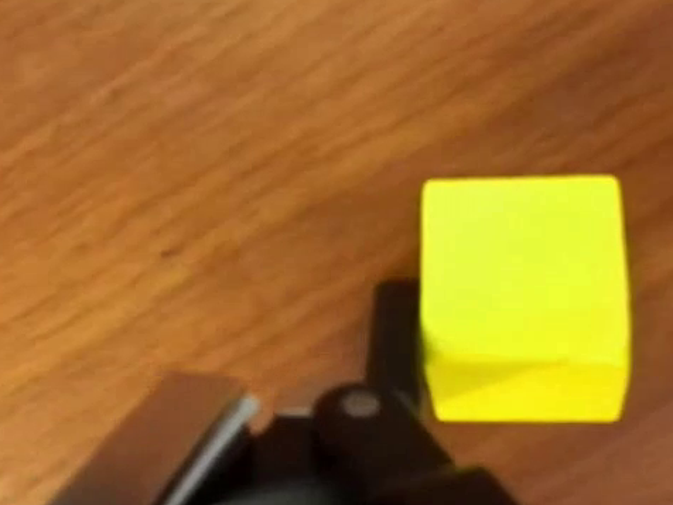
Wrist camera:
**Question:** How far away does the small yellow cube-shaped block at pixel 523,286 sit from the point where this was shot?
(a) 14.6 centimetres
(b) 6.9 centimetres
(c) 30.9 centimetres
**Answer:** (a)

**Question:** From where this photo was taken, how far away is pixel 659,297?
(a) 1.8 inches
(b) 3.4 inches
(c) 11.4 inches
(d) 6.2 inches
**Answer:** (d)

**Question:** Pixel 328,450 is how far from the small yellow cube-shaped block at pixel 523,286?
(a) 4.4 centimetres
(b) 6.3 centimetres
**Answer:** (a)

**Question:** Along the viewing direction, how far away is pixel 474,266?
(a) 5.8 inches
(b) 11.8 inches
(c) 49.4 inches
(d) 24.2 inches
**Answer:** (a)

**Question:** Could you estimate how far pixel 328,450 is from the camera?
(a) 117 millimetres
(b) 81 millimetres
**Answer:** (a)

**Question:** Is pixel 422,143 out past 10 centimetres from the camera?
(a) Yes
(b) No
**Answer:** (a)

